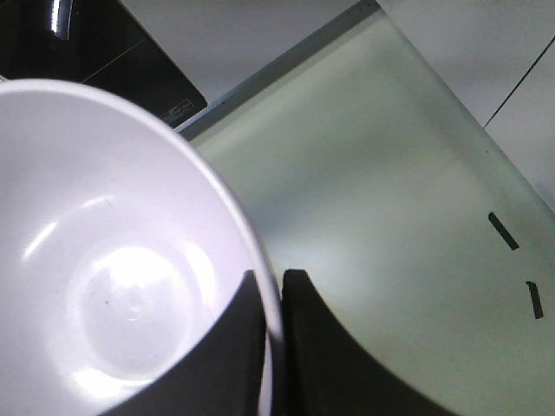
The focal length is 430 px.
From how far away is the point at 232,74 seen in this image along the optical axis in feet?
3.373

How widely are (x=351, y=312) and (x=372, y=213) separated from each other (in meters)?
0.252

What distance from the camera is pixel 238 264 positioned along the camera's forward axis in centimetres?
14.0

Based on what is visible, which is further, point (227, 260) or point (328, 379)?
point (227, 260)

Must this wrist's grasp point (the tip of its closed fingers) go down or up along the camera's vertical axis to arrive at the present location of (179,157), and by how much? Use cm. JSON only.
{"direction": "up", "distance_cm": 4.1}

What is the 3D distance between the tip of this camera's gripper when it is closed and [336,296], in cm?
98.7

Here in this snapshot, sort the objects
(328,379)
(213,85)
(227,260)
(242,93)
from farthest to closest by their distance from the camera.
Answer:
(242,93)
(213,85)
(227,260)
(328,379)

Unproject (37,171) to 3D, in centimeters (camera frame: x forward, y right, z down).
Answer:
(14.6, -8.0, -0.8)

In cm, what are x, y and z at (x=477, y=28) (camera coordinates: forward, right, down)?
(77.5, 36.0, -29.8)

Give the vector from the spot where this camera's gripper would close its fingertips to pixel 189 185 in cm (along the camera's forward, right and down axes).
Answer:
(1.5, -2.7, -3.3)

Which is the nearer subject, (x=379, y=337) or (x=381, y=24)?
(x=379, y=337)

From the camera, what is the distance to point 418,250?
1058 millimetres

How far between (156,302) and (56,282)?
0.039 metres

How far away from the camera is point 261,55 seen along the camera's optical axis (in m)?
1.022

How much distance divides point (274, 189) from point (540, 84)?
65.3cm

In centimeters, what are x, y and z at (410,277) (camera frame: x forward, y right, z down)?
(104.8, 32.7, 20.4)

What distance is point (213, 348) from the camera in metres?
0.078

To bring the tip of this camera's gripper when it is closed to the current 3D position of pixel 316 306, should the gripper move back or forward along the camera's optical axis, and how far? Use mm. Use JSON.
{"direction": "back", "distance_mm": 25}

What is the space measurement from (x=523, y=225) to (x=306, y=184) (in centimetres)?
52.9

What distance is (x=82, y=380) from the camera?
159 millimetres

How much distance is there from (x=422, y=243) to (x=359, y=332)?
0.267 metres

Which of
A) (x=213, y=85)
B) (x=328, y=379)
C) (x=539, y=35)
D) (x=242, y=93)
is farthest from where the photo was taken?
(x=242, y=93)

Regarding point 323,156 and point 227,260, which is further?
point 323,156

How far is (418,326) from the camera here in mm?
1022

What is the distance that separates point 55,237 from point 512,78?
819 mm

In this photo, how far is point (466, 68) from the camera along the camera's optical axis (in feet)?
2.933

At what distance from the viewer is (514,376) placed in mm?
965
